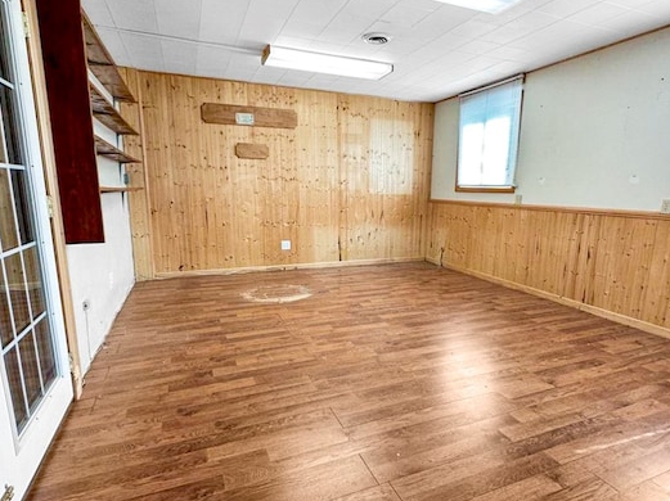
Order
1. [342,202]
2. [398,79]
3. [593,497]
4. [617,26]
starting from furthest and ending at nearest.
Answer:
1. [342,202]
2. [398,79]
3. [617,26]
4. [593,497]

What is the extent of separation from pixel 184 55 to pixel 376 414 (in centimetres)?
405

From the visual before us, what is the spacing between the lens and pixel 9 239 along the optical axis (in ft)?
5.56

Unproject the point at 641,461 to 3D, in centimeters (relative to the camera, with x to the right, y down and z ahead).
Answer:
(139, 96, 163)

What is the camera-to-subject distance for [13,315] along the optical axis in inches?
65.6

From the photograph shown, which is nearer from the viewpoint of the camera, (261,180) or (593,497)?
(593,497)

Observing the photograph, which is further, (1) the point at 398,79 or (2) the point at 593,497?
(1) the point at 398,79

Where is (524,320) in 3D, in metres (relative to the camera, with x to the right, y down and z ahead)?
(1.78, 0.66, 3.49)

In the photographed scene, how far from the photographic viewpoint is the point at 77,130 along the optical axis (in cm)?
218

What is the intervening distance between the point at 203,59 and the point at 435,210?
3.88 m

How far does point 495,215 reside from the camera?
493 centimetres

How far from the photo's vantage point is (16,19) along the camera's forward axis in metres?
1.83

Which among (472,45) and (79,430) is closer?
(79,430)

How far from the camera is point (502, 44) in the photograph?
139 inches

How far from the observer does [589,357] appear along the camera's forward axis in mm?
2678

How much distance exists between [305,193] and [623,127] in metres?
3.84

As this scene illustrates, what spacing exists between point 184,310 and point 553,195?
4.06 m

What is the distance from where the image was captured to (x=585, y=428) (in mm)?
1878

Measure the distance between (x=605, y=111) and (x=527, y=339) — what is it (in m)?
2.34

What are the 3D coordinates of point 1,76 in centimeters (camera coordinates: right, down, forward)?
(-140, -74, 175)

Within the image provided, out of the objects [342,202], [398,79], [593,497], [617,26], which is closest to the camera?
[593,497]

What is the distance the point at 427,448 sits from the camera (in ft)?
5.81

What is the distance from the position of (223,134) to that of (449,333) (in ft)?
12.7
